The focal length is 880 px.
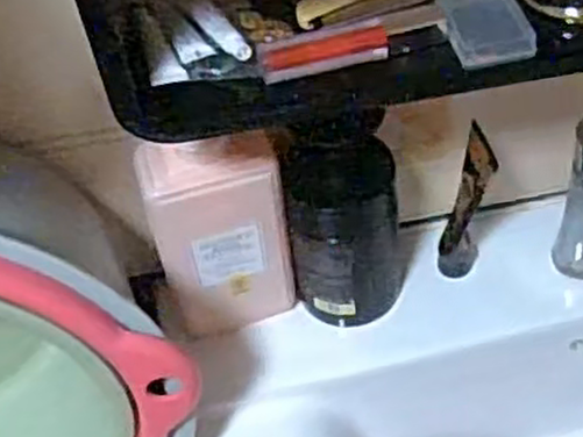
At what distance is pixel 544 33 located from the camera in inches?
19.90

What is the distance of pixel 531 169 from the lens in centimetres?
73.3

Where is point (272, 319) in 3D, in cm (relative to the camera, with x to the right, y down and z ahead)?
(-1.1, 8.0, 72.1)

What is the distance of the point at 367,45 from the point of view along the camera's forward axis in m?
0.494

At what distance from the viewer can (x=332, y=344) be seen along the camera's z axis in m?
0.732

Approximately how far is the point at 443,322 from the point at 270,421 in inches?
6.95

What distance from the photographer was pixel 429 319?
2.454 ft

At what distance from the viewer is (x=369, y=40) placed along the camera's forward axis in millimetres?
493

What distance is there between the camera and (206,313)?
0.687 metres

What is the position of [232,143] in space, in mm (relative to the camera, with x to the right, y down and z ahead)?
(-35, -49, 584)

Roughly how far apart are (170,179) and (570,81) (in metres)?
0.337

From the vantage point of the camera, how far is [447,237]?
72.4 centimetres

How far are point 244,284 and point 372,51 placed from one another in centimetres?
24.0

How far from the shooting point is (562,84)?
70.2cm

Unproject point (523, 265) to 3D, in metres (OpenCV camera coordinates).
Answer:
(0.204, 0.042, 0.751)
